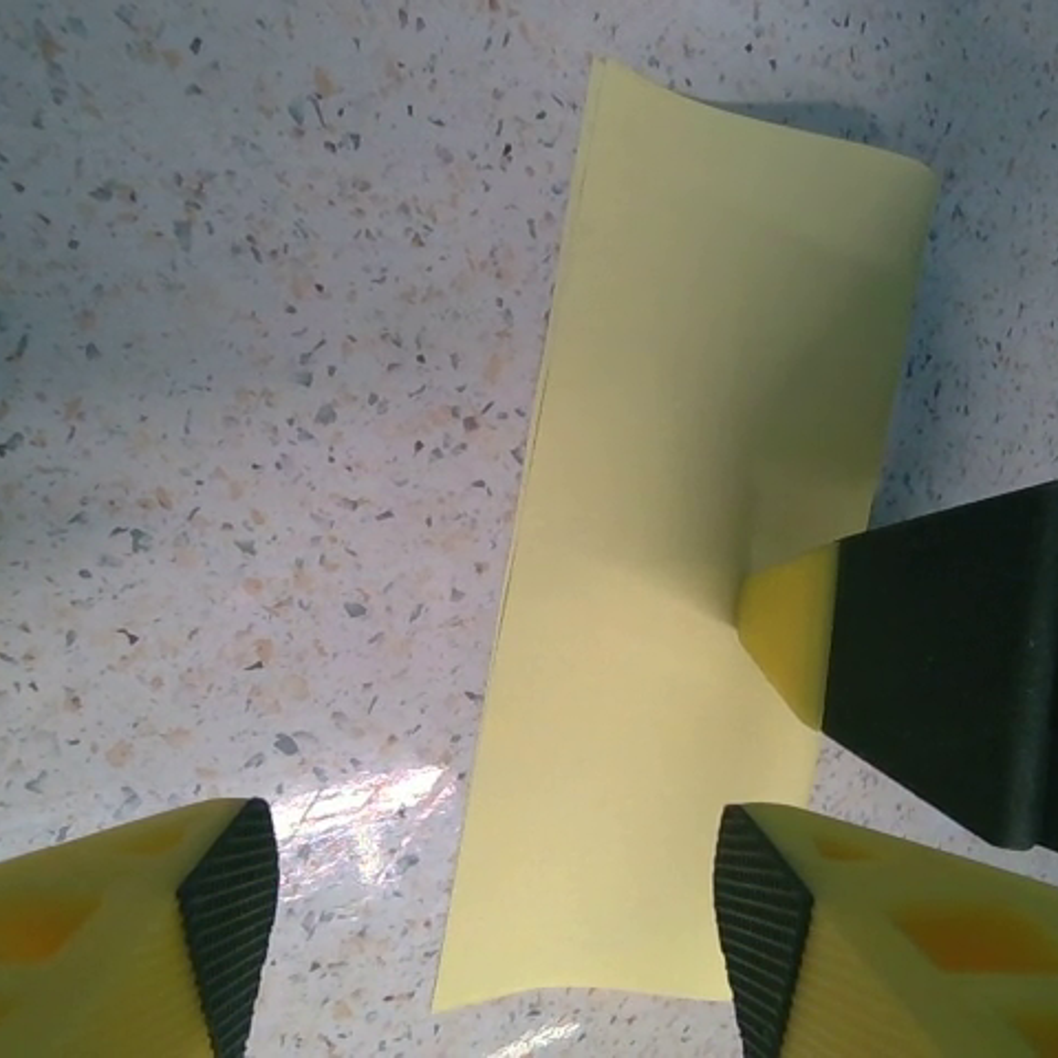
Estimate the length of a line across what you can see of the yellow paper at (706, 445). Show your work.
Physical span ≈ 20.6 cm
Edge pixels: (608, 985), (765, 124)
Span in pixels = √((765 − 608)² + (985 − 124)²) = 875 px
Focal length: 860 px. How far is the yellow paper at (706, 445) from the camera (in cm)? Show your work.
Depth = focal length × physical span ÷ span in pixels = 860 × 20.6 ÷ 875 = 20.2 cm
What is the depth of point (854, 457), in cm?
23.0
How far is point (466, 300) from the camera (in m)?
0.158
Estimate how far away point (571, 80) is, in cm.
16.4
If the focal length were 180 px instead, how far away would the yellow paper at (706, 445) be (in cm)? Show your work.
Depth = focal length × physical span ÷ span in pixels = 180 × 20.6 ÷ 875 = 4.2 cm
